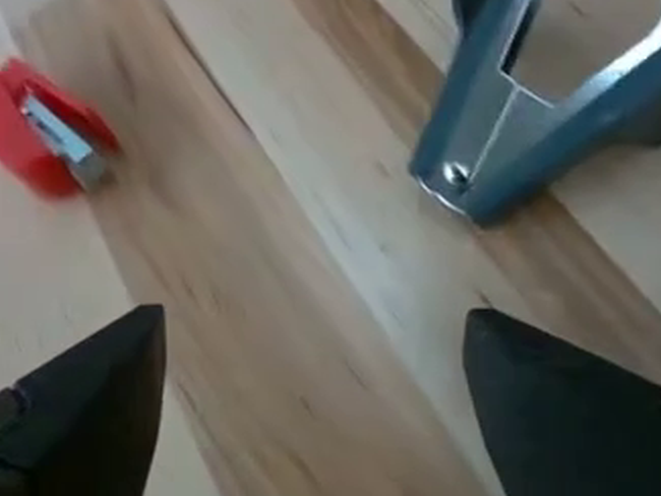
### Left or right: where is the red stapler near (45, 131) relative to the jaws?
I'd say left.

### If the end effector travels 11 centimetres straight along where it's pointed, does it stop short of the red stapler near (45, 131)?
No.

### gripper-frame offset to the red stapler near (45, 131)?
It's 6.2 centimetres to the left, 2.5 centimetres up and 6.2 centimetres forward in the gripper's frame.

